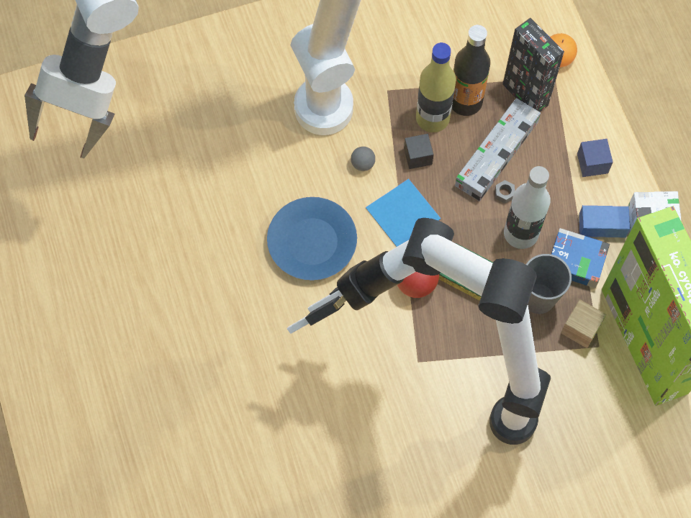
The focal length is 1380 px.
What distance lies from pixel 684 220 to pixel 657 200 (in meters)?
0.918

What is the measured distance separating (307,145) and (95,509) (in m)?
0.717

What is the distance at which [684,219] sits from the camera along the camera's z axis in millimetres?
3176

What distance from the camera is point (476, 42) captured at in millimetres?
2236

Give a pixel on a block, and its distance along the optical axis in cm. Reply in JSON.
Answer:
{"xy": [594, 157], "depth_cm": 236.0}

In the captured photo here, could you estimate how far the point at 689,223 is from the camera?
317.2 cm

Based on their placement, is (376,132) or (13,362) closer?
(13,362)

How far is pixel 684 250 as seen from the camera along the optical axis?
2019 millimetres

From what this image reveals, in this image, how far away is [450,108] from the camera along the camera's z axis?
7.819 ft

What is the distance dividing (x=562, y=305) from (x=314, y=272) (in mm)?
417

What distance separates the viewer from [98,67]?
6.719 ft

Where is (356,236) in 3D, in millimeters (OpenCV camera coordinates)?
(19, -38, 2334)

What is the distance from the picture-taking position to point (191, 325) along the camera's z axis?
229.5 centimetres

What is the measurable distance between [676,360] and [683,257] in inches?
6.57

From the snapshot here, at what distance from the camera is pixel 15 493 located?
2938 mm

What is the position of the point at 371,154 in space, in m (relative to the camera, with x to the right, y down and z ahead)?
(0.044, -0.179, 2.369)

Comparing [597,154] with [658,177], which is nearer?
[597,154]

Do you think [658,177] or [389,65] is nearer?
[389,65]
